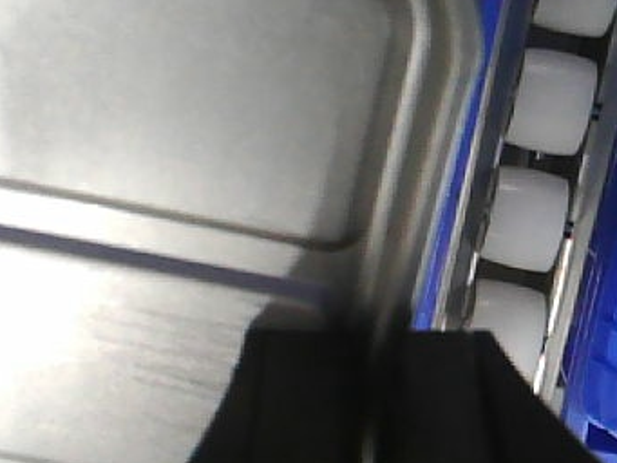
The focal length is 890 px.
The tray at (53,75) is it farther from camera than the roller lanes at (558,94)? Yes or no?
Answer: no
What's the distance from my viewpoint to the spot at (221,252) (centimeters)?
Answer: Approximately 12.3 cm.
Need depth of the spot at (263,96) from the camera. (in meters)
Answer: Looks like 0.117 m.
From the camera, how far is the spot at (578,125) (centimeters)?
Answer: Looks like 28.0 cm.
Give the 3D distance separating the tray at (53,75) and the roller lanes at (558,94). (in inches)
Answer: Roughly 7.5 in in a straight line.
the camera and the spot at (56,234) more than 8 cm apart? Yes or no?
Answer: yes
